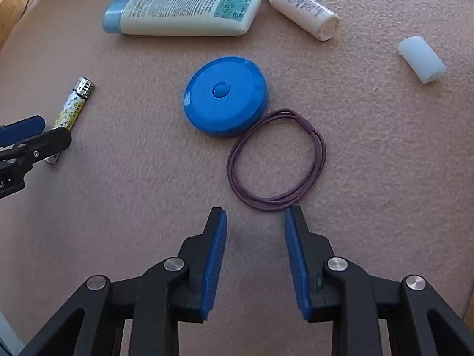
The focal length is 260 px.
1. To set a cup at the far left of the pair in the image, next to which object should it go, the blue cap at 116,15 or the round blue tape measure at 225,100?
the blue cap
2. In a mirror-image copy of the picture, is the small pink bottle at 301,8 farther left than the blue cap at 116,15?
yes
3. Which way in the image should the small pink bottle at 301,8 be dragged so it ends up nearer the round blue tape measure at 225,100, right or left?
left
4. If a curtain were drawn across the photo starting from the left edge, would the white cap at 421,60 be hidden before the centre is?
no
